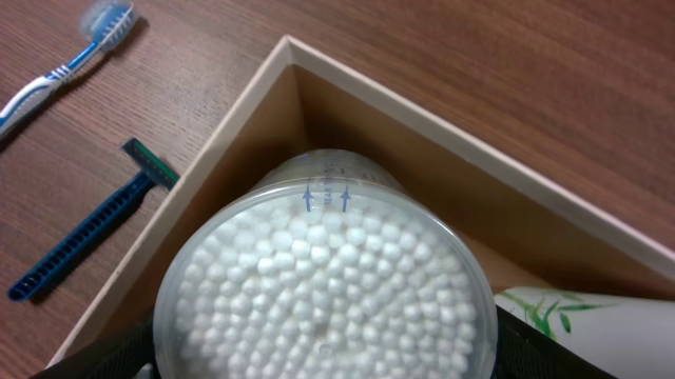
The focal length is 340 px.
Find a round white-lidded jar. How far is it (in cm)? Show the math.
Pixel: (324, 284)
Endpoints: (171, 264), (476, 263)
Span in pixels = sqrt((476 - 171)^2 + (264 - 263)^2) = 305 px
Actual span: about 6.8 cm
Depth = focal length * actual span / span in pixels = 340 * 6.8 / 305 = 7.6 cm
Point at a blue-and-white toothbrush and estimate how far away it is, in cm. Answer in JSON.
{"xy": [109, 19], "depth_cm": 22.2}
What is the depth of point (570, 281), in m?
0.17
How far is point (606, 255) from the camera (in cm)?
12.6
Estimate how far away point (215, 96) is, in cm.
22.5
